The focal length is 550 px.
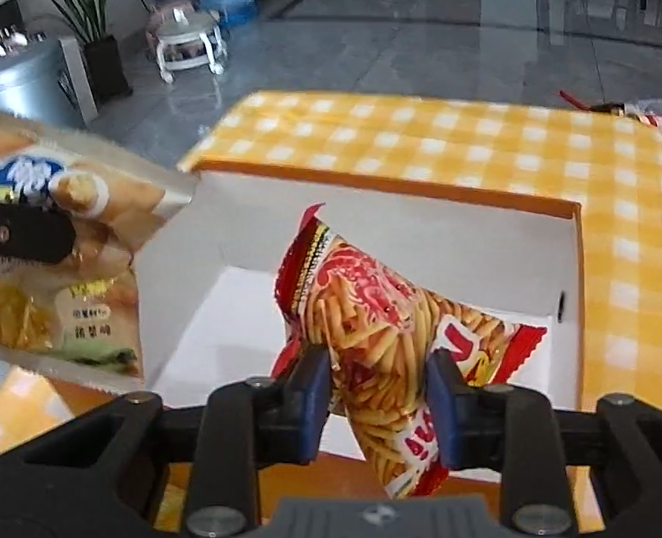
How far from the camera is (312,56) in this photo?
199.1 centimetres

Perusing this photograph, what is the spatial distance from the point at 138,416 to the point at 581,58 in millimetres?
2162

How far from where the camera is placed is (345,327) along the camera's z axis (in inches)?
5.53

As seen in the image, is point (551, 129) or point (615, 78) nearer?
point (551, 129)

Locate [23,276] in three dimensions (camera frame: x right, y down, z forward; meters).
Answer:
(-0.115, 0.004, 0.185)

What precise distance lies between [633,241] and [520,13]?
2181 mm

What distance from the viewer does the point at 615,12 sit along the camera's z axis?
7.295ft

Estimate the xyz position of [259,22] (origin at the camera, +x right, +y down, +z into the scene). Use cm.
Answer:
(-35.1, -113.0, 238.4)

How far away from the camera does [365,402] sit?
140mm

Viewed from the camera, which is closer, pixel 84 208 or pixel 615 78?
pixel 84 208

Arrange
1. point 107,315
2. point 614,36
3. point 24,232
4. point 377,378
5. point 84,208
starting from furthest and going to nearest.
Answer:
point 614,36 > point 107,315 > point 84,208 > point 24,232 > point 377,378

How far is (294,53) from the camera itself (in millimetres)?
2038

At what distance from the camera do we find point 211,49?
6.225 ft

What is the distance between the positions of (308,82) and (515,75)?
715 mm

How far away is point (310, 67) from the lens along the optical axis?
6.277 feet

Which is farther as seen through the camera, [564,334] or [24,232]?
[564,334]

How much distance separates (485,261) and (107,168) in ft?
0.97

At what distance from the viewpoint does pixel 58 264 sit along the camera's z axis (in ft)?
0.59

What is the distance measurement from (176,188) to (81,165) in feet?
0.12

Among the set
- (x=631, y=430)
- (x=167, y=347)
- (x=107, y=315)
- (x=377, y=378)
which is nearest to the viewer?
(x=631, y=430)

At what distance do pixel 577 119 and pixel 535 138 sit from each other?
84 millimetres

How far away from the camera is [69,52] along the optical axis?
158.6 cm

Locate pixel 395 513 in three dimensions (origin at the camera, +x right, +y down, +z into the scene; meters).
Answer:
(0.007, 0.028, 0.059)
